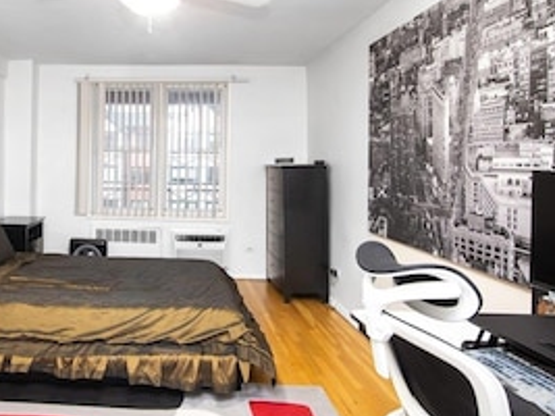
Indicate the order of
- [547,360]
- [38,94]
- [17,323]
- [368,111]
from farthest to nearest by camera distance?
[38,94]
[368,111]
[17,323]
[547,360]

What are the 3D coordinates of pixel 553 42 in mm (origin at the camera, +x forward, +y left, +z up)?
(2194, -1024, 678)

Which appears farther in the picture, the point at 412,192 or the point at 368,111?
the point at 368,111

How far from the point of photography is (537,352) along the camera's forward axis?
1641 millimetres

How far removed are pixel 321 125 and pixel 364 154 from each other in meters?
1.16

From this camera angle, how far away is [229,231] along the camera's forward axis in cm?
545

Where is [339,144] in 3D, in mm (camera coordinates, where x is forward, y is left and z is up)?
(4631, -477, 619)

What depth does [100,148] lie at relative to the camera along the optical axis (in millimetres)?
5018

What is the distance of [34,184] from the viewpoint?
15.7 ft

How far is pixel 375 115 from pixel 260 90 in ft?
6.46

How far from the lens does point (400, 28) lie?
3395 millimetres

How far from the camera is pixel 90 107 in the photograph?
4.94m

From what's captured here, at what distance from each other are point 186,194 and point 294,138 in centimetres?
142

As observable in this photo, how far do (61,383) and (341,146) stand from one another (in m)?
3.19

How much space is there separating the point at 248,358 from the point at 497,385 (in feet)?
5.69

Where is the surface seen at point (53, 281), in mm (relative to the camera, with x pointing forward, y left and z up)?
(2776, 1505, -498)

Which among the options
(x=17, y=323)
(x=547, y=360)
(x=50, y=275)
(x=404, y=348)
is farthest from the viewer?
(x=50, y=275)

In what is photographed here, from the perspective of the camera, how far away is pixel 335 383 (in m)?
3.08

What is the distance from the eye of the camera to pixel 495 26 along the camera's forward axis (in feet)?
8.26

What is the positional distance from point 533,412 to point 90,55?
456 centimetres

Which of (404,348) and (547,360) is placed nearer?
(404,348)

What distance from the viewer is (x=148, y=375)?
8.12ft

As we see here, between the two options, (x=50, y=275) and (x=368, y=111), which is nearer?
(x=50, y=275)
